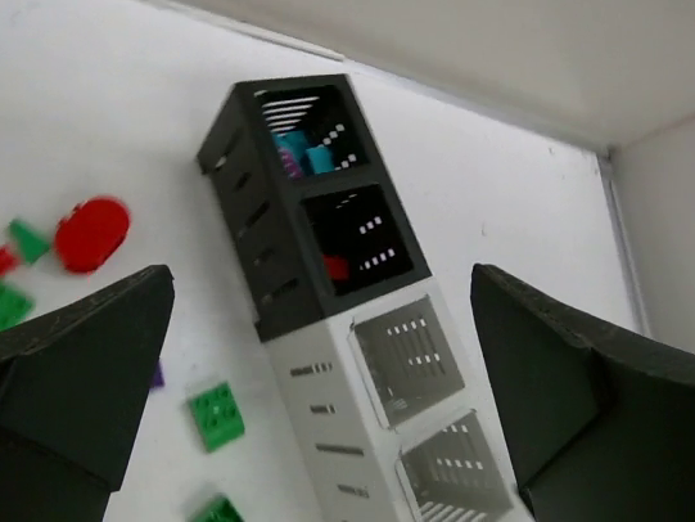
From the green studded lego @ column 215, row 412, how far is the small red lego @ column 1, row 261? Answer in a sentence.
The distance from the green studded lego @ column 215, row 412 to the small red lego @ column 1, row 261 is 195mm.
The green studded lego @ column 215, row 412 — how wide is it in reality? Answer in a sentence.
The real width of the green studded lego @ column 215, row 412 is roughly 33mm.
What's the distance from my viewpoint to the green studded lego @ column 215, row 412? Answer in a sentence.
The distance between the lens and the green studded lego @ column 215, row 412 is 395mm.
